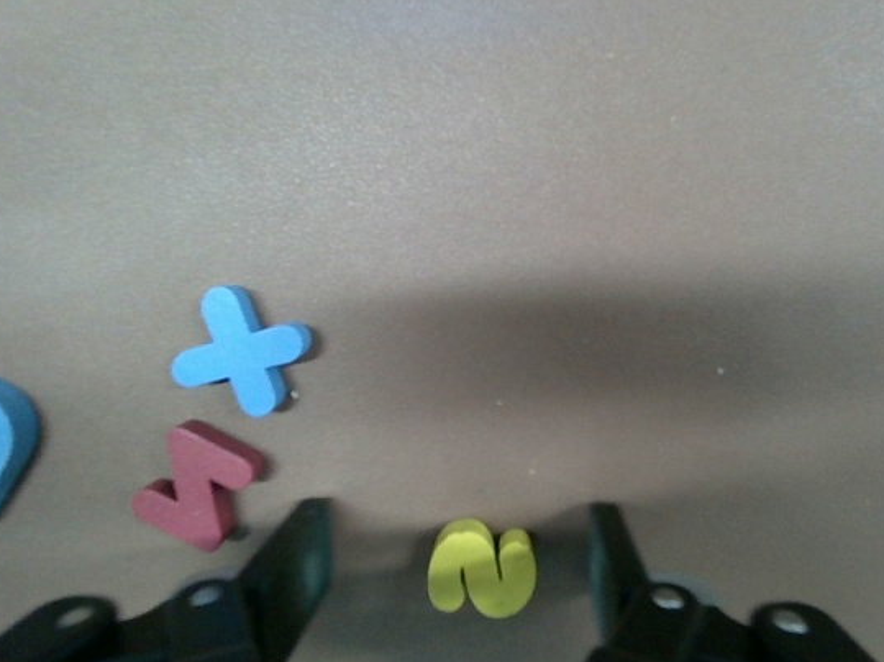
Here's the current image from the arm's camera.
**so is the blue cross near 246,351 left of the tool tip or what
(A) No
(B) Yes**
B

**How much higher or lower than the tool line is the blue cross near 246,351, as seen by the wrist camera?
(A) 2.0 inches down
(B) 2.0 inches up**
B

